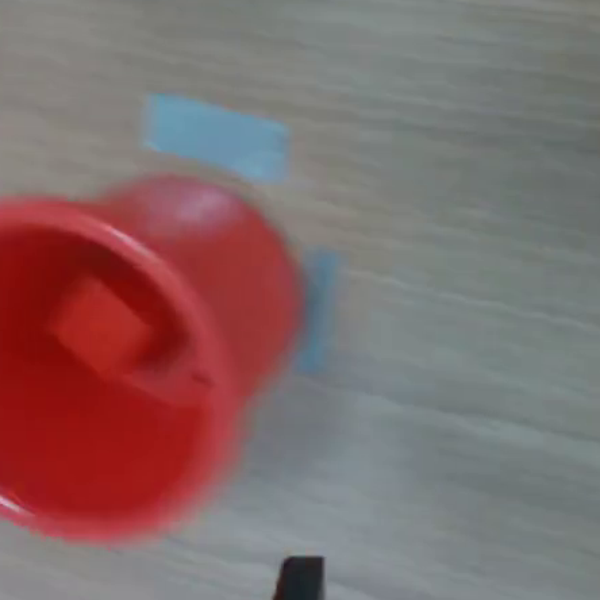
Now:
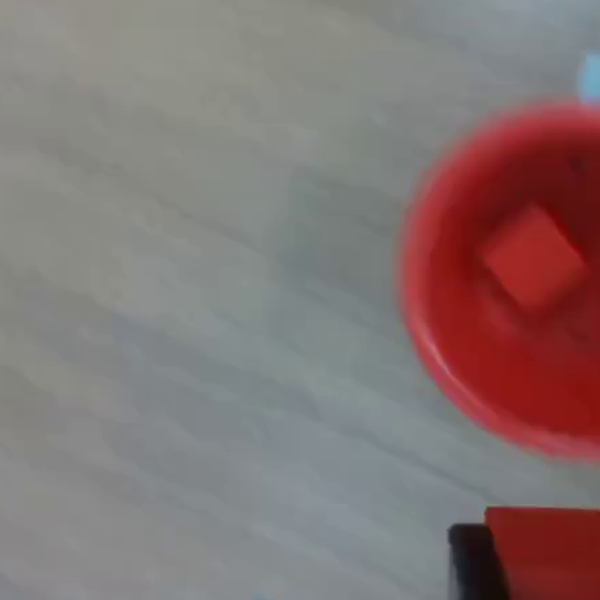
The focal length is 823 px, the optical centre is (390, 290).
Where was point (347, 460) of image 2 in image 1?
hidden
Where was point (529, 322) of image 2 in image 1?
[149, 371]
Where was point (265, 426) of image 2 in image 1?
out of view
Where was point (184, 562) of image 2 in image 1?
out of view
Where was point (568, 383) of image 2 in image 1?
[171, 439]
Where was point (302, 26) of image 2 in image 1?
out of view
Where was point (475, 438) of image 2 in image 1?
hidden
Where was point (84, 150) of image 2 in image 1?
out of view
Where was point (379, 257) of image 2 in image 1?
out of view
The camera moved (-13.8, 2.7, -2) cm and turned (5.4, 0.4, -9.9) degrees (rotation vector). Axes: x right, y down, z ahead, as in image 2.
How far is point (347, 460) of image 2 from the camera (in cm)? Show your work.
In image 1: hidden, so can't triangulate
Estimated depth ≈ 33.3 cm
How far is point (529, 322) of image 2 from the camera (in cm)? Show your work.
In image 1: (149, 371)
Lens distortion: small
Without the rotation = (149, 371) rotated by (-5.4, -0.4, 9.9) degrees = (123, 406)
Parallax in x = 123 − 529 = -406 px
Pixels from centre = 123 − 390 = -267 px
Depth = (focal length × move right − pixels from centre × move ahead) ÷ parallax = (823 × (-13.8) − (-267) × (-2)) ÷ (-406) = (-11357.4 − 534) ÷ (-406) = -11891.4 ÷ (-406) = 29.3 cm
